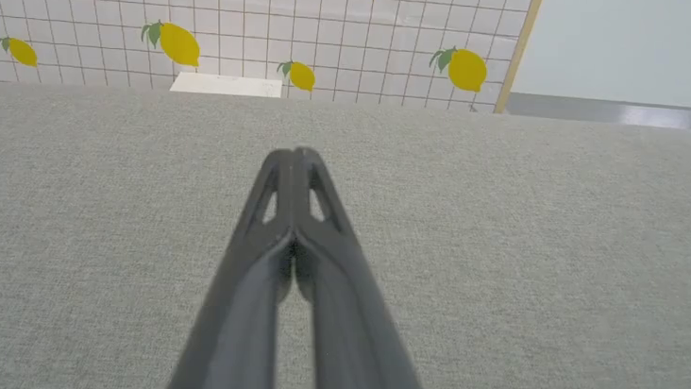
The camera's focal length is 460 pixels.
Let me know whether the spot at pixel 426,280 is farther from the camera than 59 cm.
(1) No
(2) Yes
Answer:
1
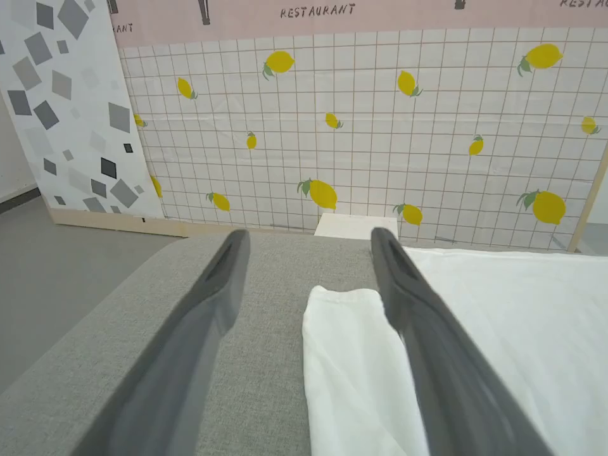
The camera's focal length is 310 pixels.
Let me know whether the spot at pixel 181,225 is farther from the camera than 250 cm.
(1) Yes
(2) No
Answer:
2
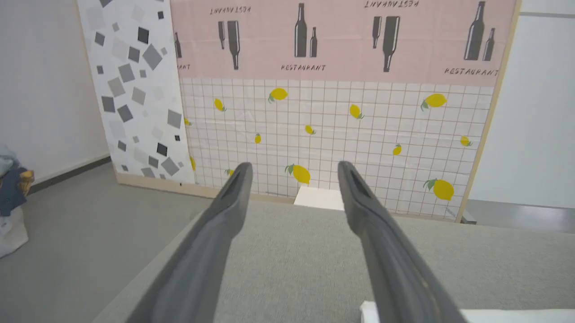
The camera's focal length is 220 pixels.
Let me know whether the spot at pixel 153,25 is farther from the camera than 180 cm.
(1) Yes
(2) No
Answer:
2
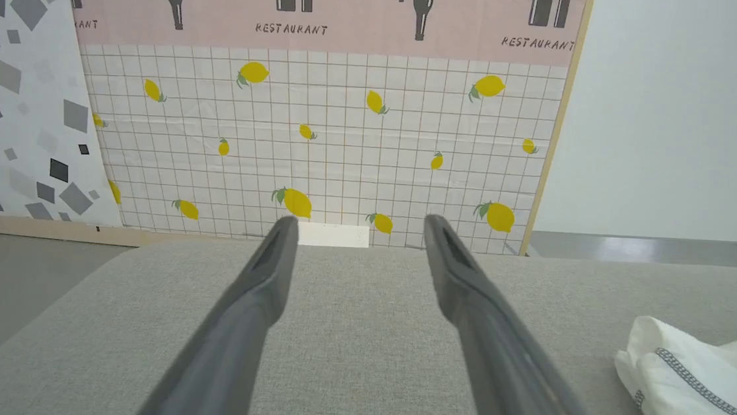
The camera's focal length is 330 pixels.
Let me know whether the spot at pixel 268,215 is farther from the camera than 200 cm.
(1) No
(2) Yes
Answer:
1
